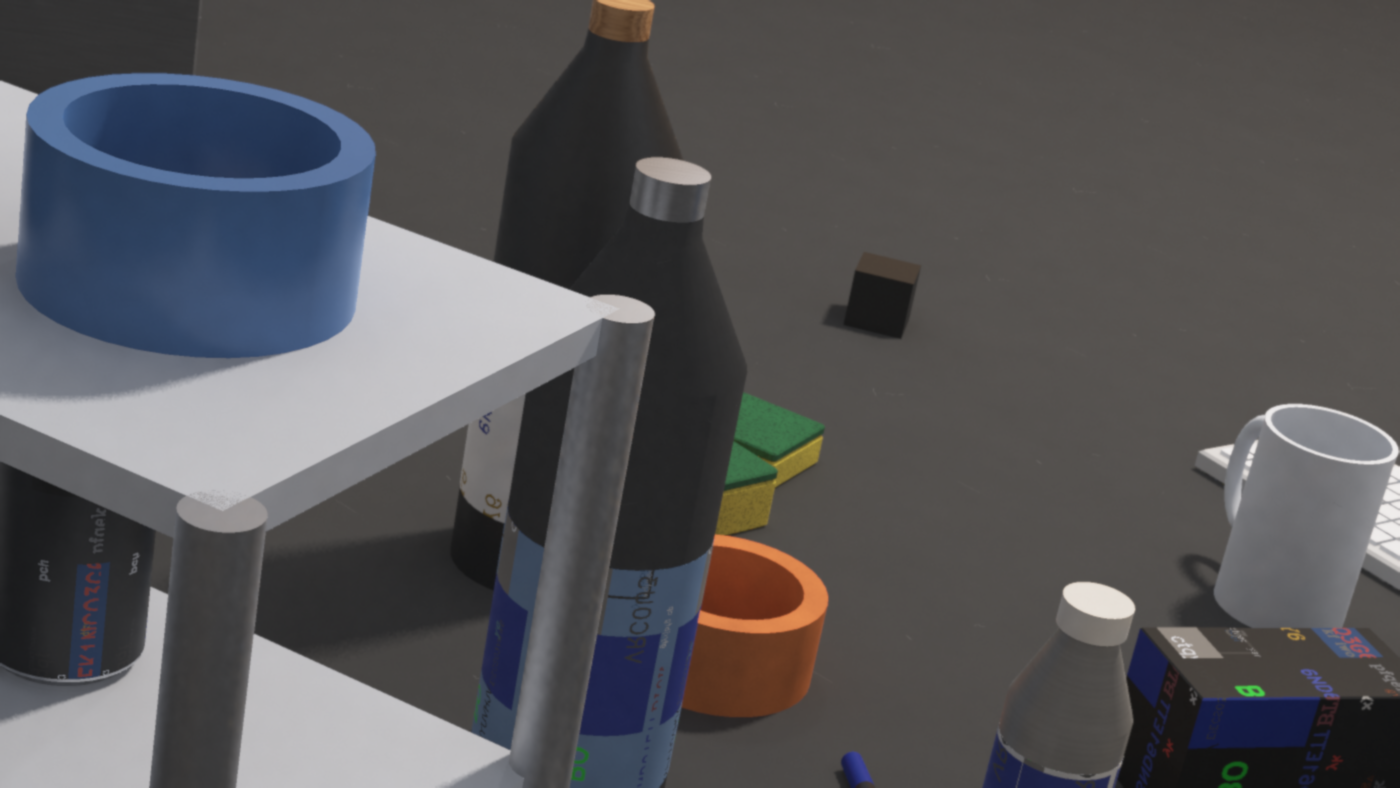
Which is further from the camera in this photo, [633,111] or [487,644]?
[633,111]

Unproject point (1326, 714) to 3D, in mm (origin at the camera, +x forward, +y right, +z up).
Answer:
(1156, 298, -153)

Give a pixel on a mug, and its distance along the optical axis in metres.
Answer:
(1301, 516), 1.348 metres

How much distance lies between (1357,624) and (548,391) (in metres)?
0.639

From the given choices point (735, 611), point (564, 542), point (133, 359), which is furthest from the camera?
point (735, 611)

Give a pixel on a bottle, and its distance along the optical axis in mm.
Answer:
(652,500), 969 mm

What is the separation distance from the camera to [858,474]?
1.478 m

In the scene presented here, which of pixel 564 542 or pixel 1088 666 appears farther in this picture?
pixel 1088 666

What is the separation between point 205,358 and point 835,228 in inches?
49.83

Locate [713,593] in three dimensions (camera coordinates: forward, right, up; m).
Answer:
(1.264, 0.007, -0.104)

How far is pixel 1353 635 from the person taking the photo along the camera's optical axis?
3.991 feet

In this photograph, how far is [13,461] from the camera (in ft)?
1.976

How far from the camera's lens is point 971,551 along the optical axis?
55.44 inches

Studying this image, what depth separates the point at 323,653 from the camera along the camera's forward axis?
118.0cm

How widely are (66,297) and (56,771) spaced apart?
0.176m

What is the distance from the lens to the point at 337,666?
1.172 m

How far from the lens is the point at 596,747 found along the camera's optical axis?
1014 millimetres

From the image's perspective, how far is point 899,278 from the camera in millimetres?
1686

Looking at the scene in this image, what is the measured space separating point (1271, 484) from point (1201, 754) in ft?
0.846
